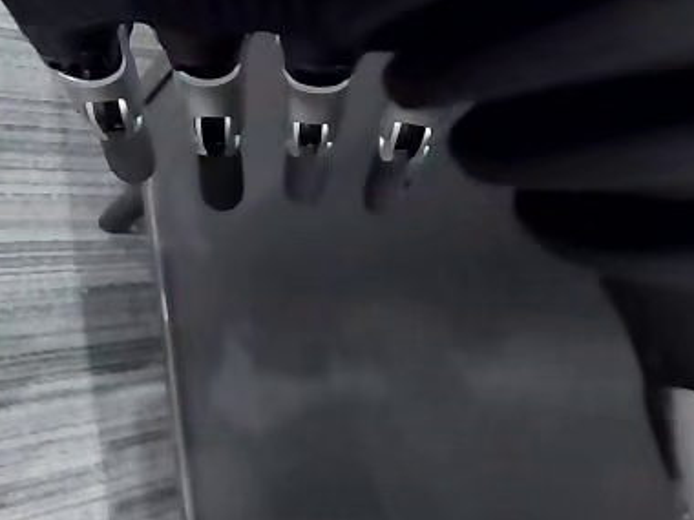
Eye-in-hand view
how much behind pixel <627, 8> is pixel <165, 258>
I need it in cm. Answer in a sentence.
The extra depth of pixel <165, 258> over pixel <627, 8> is 33.4 centimetres.

Let me know whether pixel <311, 170> is farther from the camera than 20 centimetres. Return a boolean.
False

If you measured straight from pixel <165, 258> to pixel <63, 274> with a ruler, what would you get (cm)? Answer in a sentence.
The distance separating pixel <165, 258> and pixel <63, 274> is roughly 27.2 centimetres.

Distance of pixel <229, 157> from camera < 7 centimetres? Return a boolean.
False

Which of these two is further from the camera: pixel <523, 331>, pixel <63, 274>? Answer in a sentence.
Seen from the camera, of pixel <523, 331> and pixel <63, 274> the further one is pixel <63, 274>.

Under 120 centimetres from the camera, pixel <101, 327>? Return a boolean.
True

